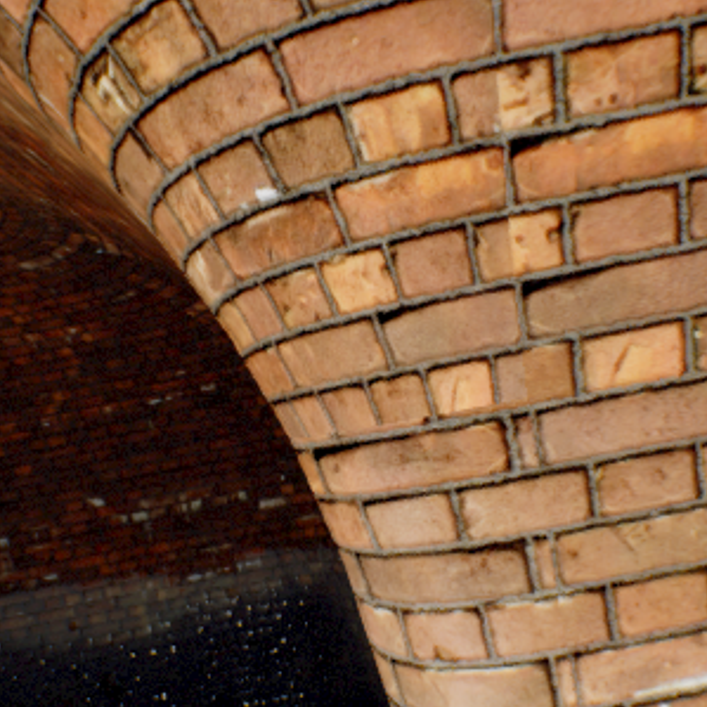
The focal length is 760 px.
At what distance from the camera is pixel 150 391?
5.80 metres

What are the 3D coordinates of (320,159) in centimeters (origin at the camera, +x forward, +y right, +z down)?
(98, -5, -25)

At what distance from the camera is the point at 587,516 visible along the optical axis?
1113 mm

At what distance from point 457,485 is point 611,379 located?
263 mm

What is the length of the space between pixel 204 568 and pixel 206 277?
526 cm

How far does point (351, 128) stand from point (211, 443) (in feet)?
17.2

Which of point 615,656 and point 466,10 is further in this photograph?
point 615,656

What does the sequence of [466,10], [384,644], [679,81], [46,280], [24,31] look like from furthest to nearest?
[46,280]
[384,644]
[24,31]
[679,81]
[466,10]

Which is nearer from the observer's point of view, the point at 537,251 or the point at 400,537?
the point at 537,251

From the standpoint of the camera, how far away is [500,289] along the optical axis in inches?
40.8

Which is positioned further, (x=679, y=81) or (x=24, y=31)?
(x=24, y=31)

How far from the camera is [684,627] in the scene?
114 cm

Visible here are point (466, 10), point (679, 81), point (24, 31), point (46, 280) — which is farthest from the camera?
point (46, 280)

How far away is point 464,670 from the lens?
3.77 ft

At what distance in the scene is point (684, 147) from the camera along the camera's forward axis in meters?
1.01

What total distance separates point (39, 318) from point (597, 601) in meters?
4.95

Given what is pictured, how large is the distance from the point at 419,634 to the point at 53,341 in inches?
192

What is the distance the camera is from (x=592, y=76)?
96 centimetres

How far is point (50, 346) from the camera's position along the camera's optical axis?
5.47 metres

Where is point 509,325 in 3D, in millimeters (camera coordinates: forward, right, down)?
(1050, 210, -37)

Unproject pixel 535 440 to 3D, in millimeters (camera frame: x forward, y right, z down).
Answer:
(1091, 256, 126)

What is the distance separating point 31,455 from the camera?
5.86 m

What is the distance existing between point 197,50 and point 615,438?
0.77m
